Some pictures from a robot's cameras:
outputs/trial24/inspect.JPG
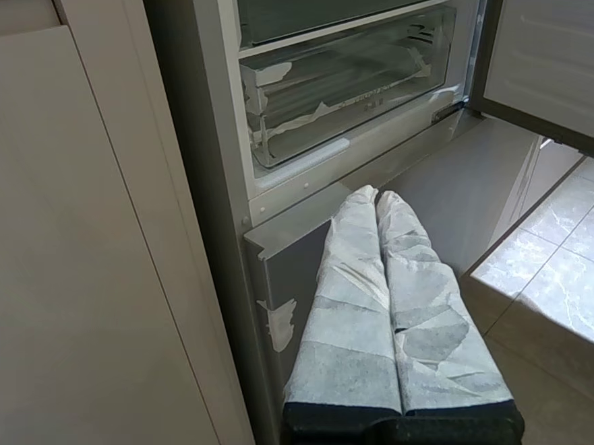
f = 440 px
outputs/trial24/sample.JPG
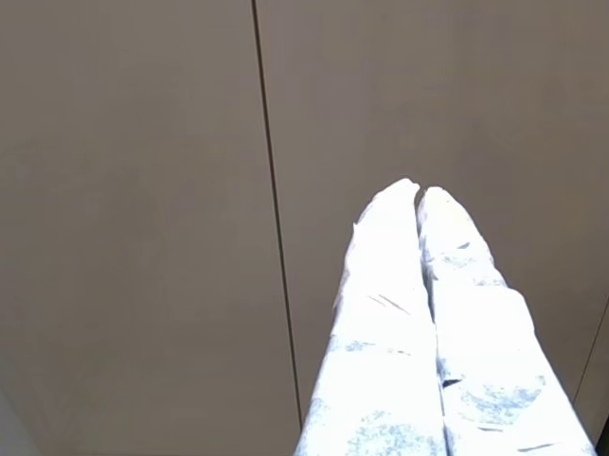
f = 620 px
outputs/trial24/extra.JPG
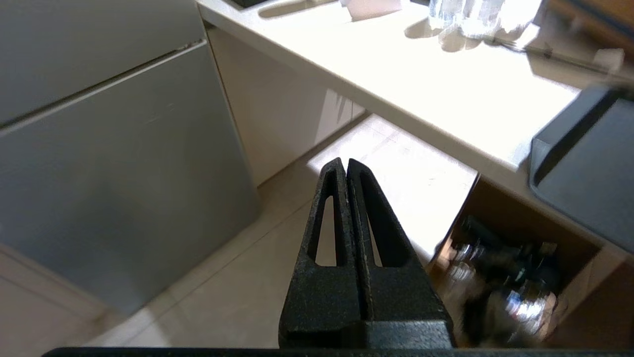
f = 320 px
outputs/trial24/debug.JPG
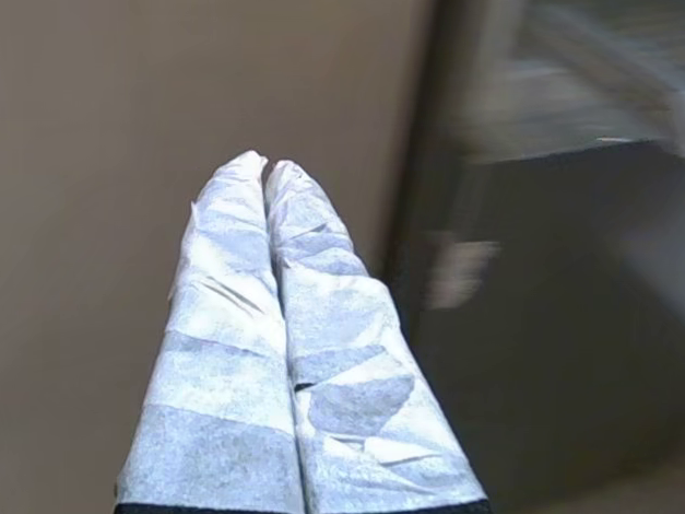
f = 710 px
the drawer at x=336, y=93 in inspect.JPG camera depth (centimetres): 63
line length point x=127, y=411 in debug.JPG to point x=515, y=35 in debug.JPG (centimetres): 54
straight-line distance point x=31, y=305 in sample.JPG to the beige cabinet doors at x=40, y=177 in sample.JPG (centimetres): 26
